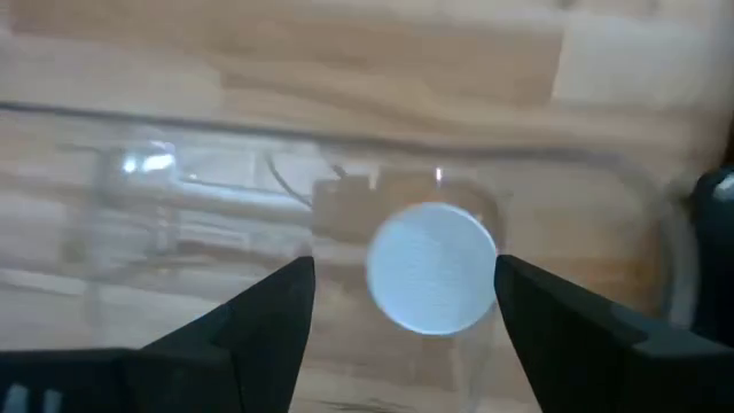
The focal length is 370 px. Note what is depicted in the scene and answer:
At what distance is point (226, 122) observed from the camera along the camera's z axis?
20.5cm

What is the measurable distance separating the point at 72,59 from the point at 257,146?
121mm

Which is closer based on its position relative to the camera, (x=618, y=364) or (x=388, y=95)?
(x=618, y=364)

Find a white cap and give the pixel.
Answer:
[432, 285]

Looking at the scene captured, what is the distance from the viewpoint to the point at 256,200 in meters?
0.21

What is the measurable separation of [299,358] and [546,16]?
0.19 m

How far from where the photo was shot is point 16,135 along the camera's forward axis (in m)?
0.22

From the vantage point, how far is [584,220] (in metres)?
0.19

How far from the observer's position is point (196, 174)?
8.30 inches

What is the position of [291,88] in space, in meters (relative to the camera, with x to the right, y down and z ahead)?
(-0.044, -0.063, 0.199)

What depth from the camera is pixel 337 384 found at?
0.22m

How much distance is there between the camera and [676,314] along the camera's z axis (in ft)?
0.62

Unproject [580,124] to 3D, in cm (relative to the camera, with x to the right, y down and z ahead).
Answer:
(10.3, -4.1, 18.4)

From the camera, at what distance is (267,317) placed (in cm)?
7.0

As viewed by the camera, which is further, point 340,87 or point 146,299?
point 146,299

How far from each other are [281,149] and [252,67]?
4.7cm

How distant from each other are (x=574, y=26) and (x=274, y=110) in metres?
0.16

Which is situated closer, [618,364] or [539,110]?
[618,364]
